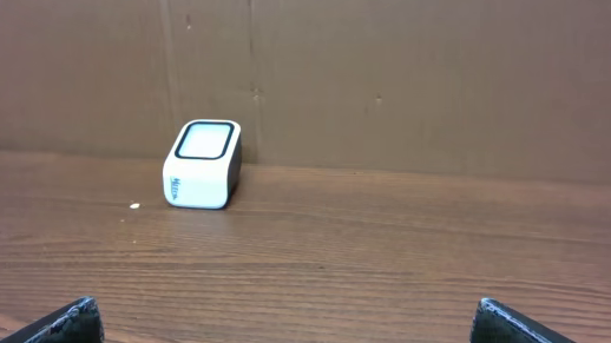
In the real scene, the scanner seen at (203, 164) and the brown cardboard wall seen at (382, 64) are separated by 29.9 centimeters, point to point.
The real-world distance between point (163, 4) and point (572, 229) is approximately 64.2 centimeters.
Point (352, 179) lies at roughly 60.4 centimeters from the camera.
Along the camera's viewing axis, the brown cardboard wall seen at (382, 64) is 57.4 centimeters out.
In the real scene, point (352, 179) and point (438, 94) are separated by 17.9 centimeters, point to point.
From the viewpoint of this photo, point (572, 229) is 47.9 centimeters away.
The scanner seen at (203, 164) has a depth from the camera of 50.0 centimeters.
